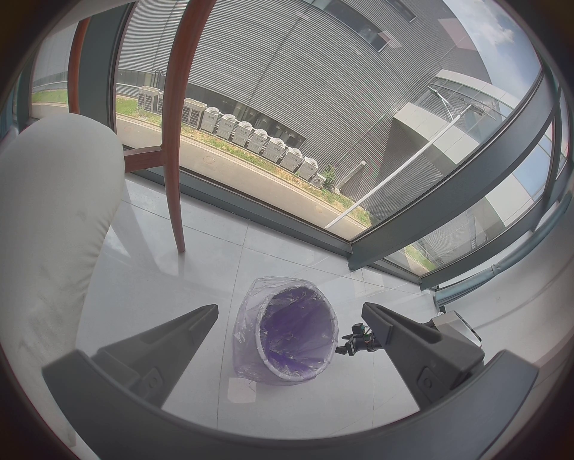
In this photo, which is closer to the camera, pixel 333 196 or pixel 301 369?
pixel 301 369

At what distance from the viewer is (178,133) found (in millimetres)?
164

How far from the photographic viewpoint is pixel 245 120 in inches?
16.83

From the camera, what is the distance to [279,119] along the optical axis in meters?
0.425

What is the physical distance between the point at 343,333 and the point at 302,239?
0.509m

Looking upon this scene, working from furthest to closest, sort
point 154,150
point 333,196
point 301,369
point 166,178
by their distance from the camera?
1. point 333,196
2. point 301,369
3. point 166,178
4. point 154,150

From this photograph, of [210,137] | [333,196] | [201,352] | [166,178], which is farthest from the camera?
[333,196]

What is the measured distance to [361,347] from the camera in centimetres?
39.4

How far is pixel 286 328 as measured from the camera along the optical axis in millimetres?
406

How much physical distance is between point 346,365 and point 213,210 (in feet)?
2.988

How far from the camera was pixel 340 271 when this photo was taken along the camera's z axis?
2.757 ft

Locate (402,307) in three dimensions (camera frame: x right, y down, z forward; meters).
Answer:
(0.986, 0.649, 1.051)

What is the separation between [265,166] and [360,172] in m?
0.369

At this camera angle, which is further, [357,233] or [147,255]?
[357,233]

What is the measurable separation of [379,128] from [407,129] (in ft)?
0.358

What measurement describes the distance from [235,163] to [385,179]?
61.0cm

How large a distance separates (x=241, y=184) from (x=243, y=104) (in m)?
0.320

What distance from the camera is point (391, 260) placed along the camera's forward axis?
1.179 meters

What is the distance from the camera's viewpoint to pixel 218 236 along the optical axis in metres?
0.570

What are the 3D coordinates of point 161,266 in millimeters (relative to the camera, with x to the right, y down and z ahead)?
(-397, 116, 408)

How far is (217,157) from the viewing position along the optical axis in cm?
53.4

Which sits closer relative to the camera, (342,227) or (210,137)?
(210,137)

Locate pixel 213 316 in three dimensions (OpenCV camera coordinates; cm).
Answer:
(-4.9, 5.8, 9.1)
